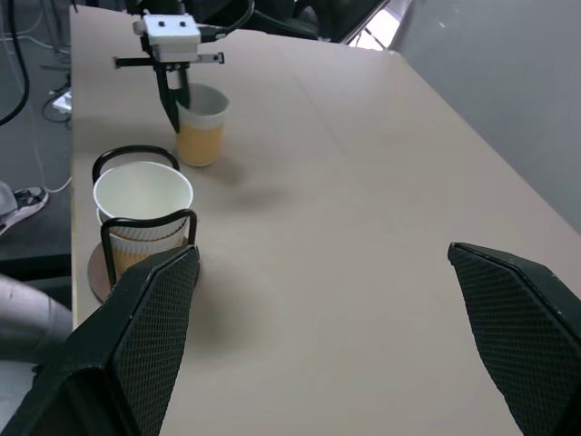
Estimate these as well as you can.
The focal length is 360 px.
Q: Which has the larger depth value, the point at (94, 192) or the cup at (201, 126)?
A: cup at (201, 126)
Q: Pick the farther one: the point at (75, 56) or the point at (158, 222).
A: point at (75, 56)
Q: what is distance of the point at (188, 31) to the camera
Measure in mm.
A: 360
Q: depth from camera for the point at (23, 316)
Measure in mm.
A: 478
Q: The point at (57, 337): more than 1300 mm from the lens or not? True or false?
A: false
